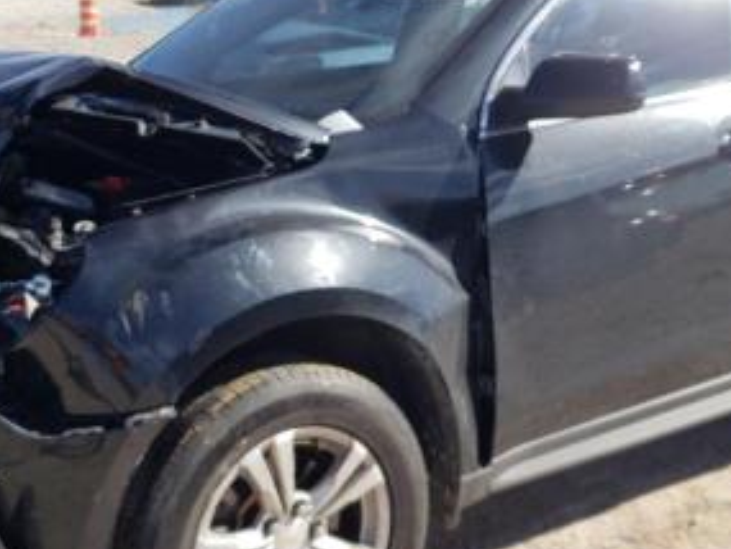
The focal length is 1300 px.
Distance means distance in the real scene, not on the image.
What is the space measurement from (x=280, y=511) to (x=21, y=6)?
39086 millimetres

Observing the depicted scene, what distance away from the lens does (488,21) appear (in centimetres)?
343

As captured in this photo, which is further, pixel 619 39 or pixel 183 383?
pixel 619 39

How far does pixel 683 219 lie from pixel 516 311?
0.64 meters

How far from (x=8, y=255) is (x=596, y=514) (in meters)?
2.08

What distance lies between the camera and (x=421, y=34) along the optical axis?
3.55 m

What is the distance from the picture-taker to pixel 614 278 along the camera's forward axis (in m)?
3.47

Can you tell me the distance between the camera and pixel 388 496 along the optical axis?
3.10 m

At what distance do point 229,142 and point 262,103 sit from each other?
540mm

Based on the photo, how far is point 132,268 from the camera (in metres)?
2.75

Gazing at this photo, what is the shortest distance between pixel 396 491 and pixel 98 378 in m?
0.82

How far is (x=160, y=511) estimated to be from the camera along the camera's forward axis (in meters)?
2.74

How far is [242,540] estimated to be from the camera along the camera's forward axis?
290cm

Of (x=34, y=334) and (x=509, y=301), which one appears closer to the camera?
(x=34, y=334)

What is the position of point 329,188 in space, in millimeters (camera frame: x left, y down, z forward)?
(84, -202, 3059)

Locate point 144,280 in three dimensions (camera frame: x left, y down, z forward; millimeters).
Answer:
(464, 14, 2750)

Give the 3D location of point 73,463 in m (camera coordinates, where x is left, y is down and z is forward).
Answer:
(0.60, 0.39, 2.66)

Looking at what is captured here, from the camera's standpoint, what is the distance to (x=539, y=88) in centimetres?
326

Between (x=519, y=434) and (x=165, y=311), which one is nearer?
(x=165, y=311)

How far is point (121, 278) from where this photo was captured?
273 cm

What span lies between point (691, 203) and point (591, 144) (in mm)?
389
